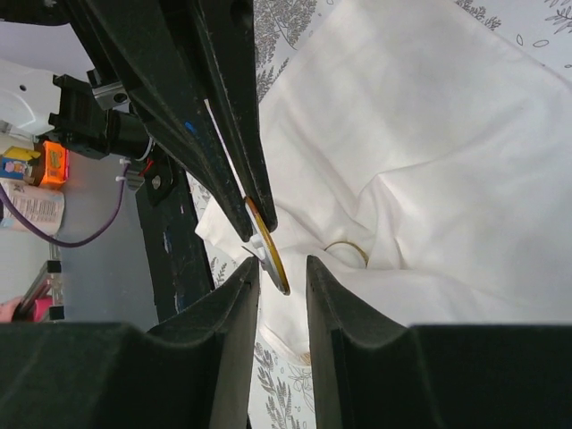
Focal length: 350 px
**Question:** How far apart are the spot at pixel column 549, row 46 and the spot at pixel column 24, row 171 in real space, point to point?
(a) 156.3 cm
(b) 92.9 cm
**Answer:** (b)

**Question:** At what distance from the camera does the spot at pixel column 333, row 162 appear?
(a) 14.7 cm
(b) 29.8 cm
(c) 7.2 cm
**Answer:** (b)

**Question:** Guess how far the spot at pixel column 24, row 171 is from the lens.
(a) 77.1 cm
(b) 186.3 cm
(c) 119.9 cm
**Answer:** (a)

**Question:** Could you estimate how far the spot at pixel column 549, row 46 is from the camera?
(a) 11.2 cm
(b) 6.1 cm
(c) 3.4 cm
(d) 20.5 cm
**Answer:** (d)

**Question:** Say how much deeper the spot at pixel column 316, row 205 sits than the spot at pixel column 531, row 302.
(a) 15.7 cm
(b) 10.9 cm
**Answer:** (b)

**Question:** In three-dimensional space, how far apart are the spot at pixel column 445, row 217 and the spot at pixel column 316, row 205?
(a) 6.8 cm
(b) 10.8 cm
**Answer:** (b)

